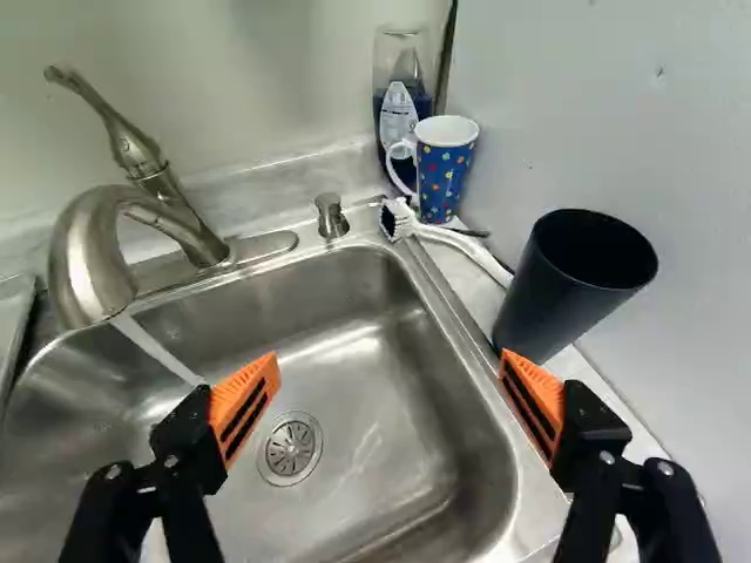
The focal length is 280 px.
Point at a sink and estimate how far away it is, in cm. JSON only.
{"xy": [388, 405], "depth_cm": 50.9}
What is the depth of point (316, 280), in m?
0.48
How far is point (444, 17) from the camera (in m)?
0.39
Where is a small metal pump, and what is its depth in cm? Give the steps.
Location: (331, 217)
Endpoints: (323, 194), (336, 238)
Size in pixels = √((336 - 323)² + (238 - 194)²) = 46 px
Physical size ≈ 7.2 cm
Depth = focal length · physical size / size in pixels = 280 · 7.2 / 46 = 43.8 cm
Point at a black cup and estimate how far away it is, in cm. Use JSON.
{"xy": [540, 307], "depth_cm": 24.1}
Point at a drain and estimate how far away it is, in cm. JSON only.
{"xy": [291, 447], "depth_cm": 48.9}
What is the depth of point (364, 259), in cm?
47.3
